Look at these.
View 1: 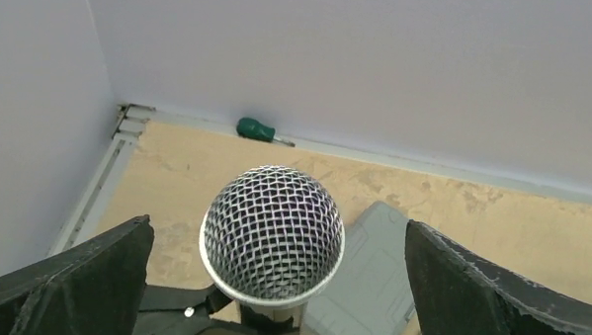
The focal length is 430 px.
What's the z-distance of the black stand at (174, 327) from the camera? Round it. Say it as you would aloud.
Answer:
Nineteen centimetres
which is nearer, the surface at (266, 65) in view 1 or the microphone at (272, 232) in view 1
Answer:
The microphone at (272, 232) in view 1
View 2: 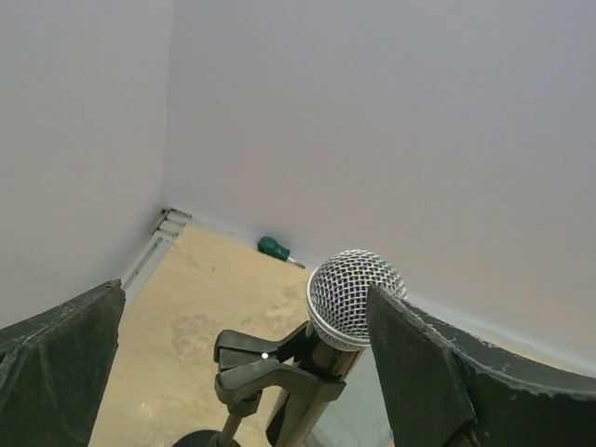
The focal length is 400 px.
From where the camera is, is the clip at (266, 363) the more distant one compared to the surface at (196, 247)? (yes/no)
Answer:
No
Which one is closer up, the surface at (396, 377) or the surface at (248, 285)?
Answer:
The surface at (396, 377)
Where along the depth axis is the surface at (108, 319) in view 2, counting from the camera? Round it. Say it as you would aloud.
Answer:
Thirteen centimetres
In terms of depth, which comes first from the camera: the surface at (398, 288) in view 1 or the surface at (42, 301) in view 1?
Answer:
The surface at (42, 301) in view 1
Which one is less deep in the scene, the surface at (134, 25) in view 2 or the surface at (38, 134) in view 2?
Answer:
The surface at (38, 134) in view 2
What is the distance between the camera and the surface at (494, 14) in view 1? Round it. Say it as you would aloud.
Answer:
Forty-eight centimetres
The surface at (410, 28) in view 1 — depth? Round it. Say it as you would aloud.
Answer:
Fifty-one centimetres
